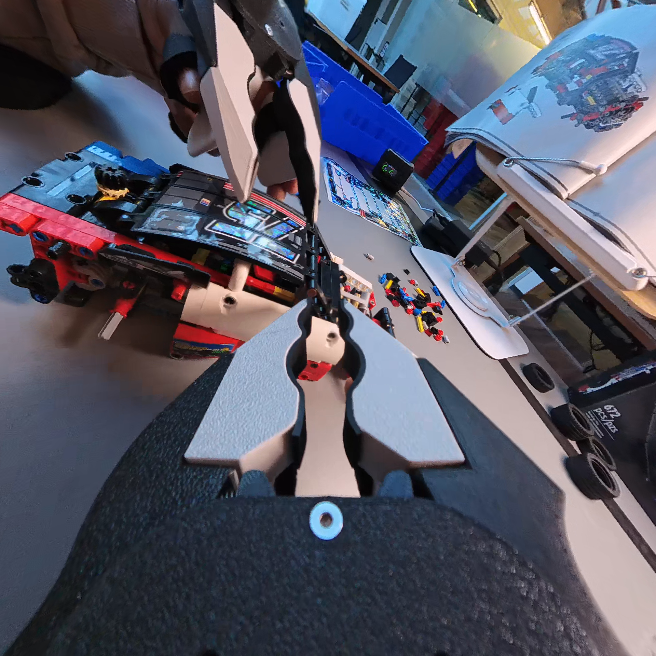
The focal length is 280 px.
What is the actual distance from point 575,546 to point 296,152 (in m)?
0.394

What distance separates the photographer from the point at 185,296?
0.143 metres

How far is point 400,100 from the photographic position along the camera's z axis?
4.738 meters

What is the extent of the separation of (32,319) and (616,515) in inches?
20.85

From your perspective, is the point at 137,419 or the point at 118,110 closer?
the point at 137,419

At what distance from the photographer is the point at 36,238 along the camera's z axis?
0.119 metres

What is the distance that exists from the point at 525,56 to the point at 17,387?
5.372 m

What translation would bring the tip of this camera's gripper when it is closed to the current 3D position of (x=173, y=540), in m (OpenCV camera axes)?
(-0.026, 0.051, -0.106)

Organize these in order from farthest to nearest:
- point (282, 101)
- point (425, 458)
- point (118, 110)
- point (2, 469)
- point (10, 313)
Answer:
point (118, 110) > point (282, 101) > point (10, 313) > point (2, 469) > point (425, 458)

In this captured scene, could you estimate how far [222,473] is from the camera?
6.0 cm

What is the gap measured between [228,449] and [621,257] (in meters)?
0.411

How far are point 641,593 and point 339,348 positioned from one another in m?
0.354

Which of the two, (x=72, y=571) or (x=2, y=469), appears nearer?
(x=72, y=571)

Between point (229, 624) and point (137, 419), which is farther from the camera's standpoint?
point (137, 419)

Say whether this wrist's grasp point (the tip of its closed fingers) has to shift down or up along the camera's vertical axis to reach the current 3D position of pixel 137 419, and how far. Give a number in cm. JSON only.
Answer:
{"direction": "down", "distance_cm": 5.9}

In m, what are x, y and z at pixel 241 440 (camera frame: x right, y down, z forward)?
(-0.021, 0.028, 0.067)

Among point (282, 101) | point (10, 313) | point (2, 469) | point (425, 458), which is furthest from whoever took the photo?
point (282, 101)

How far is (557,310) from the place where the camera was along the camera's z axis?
10.755 ft

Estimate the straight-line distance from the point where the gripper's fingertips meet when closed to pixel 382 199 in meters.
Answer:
0.478

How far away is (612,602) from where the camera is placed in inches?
8.61

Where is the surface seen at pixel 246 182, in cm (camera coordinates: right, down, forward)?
(-4.5, -8.1, 15.3)

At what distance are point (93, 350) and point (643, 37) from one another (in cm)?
58.5

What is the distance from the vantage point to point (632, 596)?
234mm

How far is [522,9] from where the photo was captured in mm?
3571

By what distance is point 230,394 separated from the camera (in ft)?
0.261

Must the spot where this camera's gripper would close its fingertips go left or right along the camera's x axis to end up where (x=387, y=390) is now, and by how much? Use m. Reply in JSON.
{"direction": "right", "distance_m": 0.018}

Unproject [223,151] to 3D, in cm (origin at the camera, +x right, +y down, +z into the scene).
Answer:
(-5.7, -9.7, 15.1)
